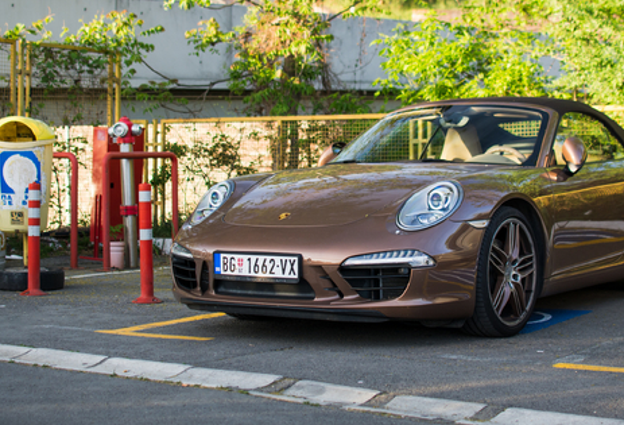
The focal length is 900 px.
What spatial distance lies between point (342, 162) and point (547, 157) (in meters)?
1.35

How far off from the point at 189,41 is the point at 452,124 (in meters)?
10.6

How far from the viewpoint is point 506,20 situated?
15.8 metres

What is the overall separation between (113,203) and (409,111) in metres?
5.08

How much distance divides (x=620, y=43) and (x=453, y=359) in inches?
243

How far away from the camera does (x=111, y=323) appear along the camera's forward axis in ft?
18.0

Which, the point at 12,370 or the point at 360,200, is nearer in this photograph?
the point at 12,370

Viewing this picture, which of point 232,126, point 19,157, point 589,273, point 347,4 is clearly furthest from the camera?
point 347,4

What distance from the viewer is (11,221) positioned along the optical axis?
26.0ft

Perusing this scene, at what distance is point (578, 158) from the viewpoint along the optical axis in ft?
18.0

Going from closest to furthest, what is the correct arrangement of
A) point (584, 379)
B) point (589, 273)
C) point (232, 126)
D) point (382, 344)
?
point (584, 379) < point (382, 344) < point (589, 273) < point (232, 126)

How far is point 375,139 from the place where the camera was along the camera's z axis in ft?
20.4

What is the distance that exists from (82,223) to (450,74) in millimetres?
5589

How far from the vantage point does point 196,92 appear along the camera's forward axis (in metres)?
19.9

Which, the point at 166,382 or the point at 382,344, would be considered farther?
the point at 382,344

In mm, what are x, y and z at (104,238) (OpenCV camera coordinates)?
(-2061, 254, 9003)

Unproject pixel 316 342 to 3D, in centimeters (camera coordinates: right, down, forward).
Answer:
(2, 69, 483)

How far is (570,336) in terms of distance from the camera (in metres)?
5.02

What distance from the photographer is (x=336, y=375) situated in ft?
13.1

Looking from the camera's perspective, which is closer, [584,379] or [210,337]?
[584,379]

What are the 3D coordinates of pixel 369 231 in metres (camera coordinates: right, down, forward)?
(0.30, 0.10, 4.60)

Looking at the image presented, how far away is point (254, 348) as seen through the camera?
4636 mm

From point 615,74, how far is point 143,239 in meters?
5.49
